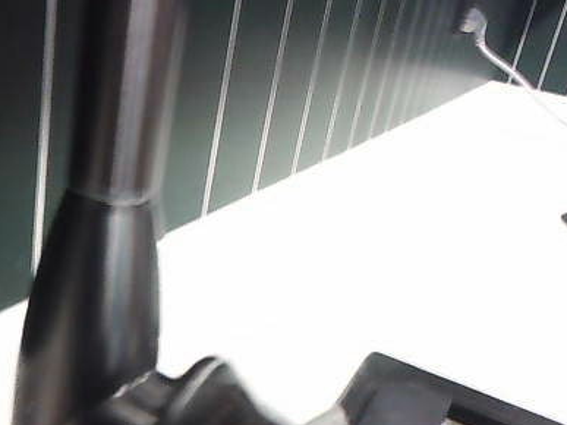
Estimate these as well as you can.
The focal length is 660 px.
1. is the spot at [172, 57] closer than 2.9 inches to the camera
No.
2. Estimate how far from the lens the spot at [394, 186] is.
Roughly 32.3 inches.
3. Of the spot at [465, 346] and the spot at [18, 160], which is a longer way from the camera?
The spot at [465, 346], by depth.
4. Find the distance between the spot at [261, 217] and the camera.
It's 18.7 inches away.
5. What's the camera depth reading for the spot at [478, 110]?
57.9 inches or so.
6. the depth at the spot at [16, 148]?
9.7 inches from the camera.
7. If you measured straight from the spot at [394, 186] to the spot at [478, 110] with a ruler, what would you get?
Best guess: 28.8 inches.
